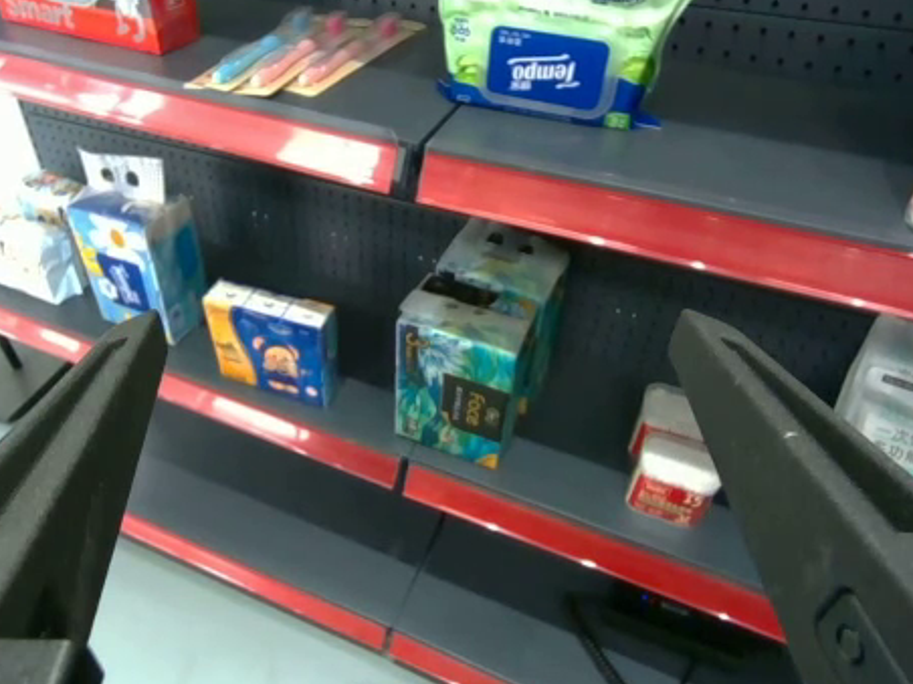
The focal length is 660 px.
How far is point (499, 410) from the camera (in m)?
0.715
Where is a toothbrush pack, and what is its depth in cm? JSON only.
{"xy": [303, 51], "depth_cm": 63.7}
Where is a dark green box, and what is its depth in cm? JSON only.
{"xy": [475, 360], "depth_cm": 68.3}
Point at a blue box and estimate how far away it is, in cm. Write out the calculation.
Position in the image: (132, 259)
Endpoints: (88, 274), (199, 251)
Apparent span = √((199 - 88)² + (274 - 251)²) = 113 px
True span ≈ 15.7 cm
Distance from the camera = focal length · true span / apparent span = 660 · 15.7 / 113 = 91.7 cm
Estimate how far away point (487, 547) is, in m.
1.113
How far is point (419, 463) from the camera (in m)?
0.792
